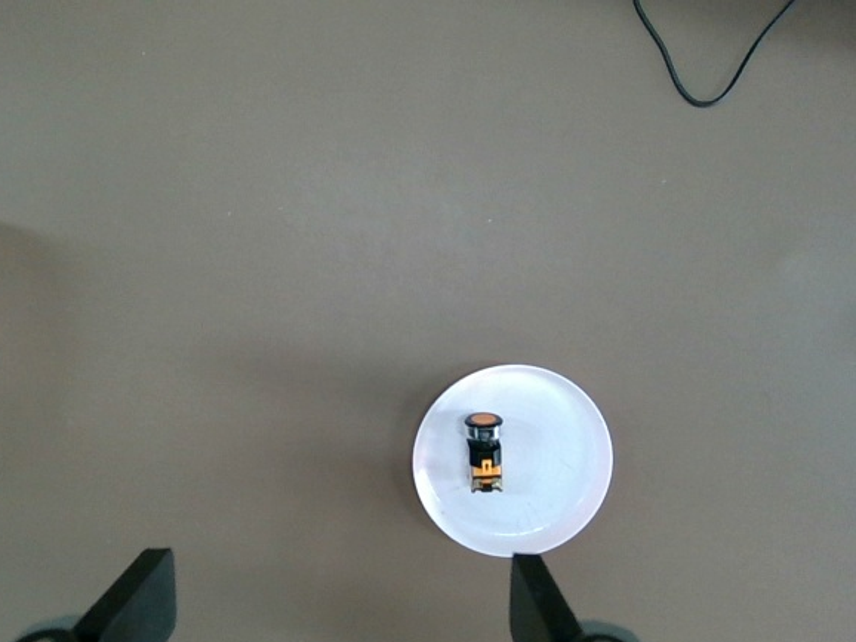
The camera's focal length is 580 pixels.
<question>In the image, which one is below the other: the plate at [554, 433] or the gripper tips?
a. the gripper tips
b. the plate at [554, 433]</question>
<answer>a</answer>
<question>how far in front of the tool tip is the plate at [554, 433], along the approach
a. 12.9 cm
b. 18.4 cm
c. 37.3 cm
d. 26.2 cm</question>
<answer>c</answer>
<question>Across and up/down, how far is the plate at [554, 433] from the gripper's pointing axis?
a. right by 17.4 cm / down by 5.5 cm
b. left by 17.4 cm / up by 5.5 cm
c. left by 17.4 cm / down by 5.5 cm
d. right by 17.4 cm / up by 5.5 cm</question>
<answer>a</answer>
